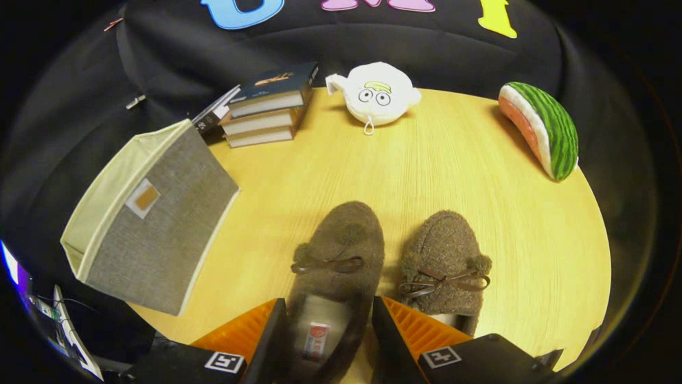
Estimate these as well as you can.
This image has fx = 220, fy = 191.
[request] Find the distance between the table at (488, 182) and the camera. (in cm) A rough figure will do. Just the number.
[reply] 31
[request] Say how far the table at (488, 182) is from the spot at (276, 44). (in cm) A rough figure will do. Just the number.
[reply] 78
[request] From where this photo was taken, how far away is the spot at (241, 328)? (in cm) A rough figure will do. Just the number.
[reply] 9
[request] From the camera's point of view, is the spot at (276, 44) more than 30 centimeters away?
[reply] yep
[request] how far is it the spot at (141, 152) to the spot at (241, 328)
(in cm) A rough figure will do. Just the number.
[reply] 43
[request] How far does the spot at (425, 352) sit from the spot at (424, 144)? (in cm) A rough figure will do. Just the number.
[reply] 39
[request] Work out how far the spot at (425, 352) is from the camera's viewpoint. (in cm) A rough figure will do. Just the number.
[reply] 7
[request] Say the depth of the spot at (141, 152). (in cm) A rough figure will do. Just the number.
[reply] 30
